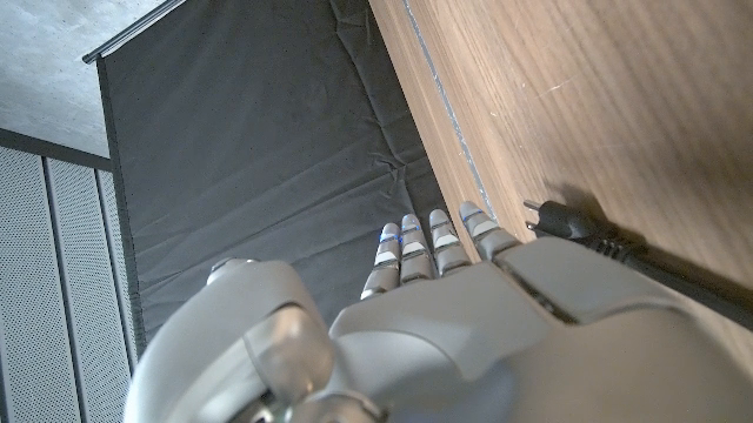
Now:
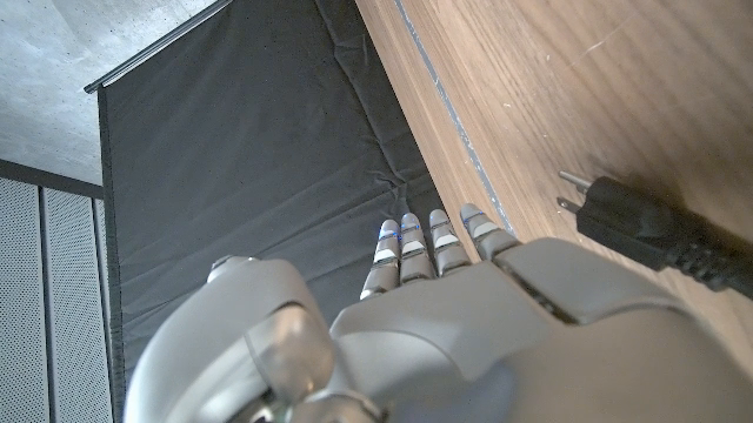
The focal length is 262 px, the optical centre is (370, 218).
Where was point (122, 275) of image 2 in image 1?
[136, 246]
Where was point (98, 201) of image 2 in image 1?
[100, 172]
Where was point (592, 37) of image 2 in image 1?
[553, 80]
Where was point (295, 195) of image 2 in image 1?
[299, 174]
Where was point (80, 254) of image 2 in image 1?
[90, 226]
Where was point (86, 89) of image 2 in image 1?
[84, 59]
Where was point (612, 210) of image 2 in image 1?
[558, 218]
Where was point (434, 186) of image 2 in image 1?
[431, 169]
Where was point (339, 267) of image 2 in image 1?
[340, 243]
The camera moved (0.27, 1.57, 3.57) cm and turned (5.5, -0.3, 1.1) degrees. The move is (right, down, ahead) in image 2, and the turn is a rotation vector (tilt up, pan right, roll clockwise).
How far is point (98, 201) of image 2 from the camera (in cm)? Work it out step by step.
Same point in image 1: (100, 172)
Lens distortion: small
Corrected for the turn = (100, 172) rotated by (-5.5, 0.3, -1.1) degrees = (105, 203)
Shift in x = 105 - 98 = 7 px, too small to triangulate
Estimated depth ≈ 136.3 cm
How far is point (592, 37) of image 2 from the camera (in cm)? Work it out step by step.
Same point in image 1: (553, 80)
Lens distortion: small, but non-square pixels can throw off triangulation
Estimated depth ≈ 11.8 cm
